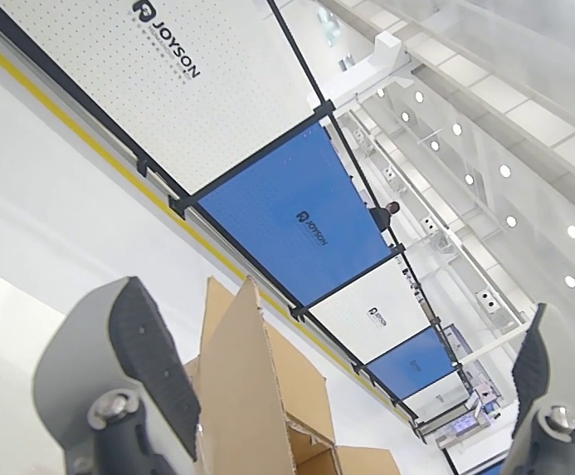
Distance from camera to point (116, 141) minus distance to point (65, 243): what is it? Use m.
The extra depth of point (116, 141) over point (65, 243) is 0.9 m.

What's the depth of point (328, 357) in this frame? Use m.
Point (328, 357) lies at roughly 3.8 m from the camera.

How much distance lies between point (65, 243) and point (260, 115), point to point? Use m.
The vector from point (65, 243) to point (260, 115) has a length of 1.3 m.

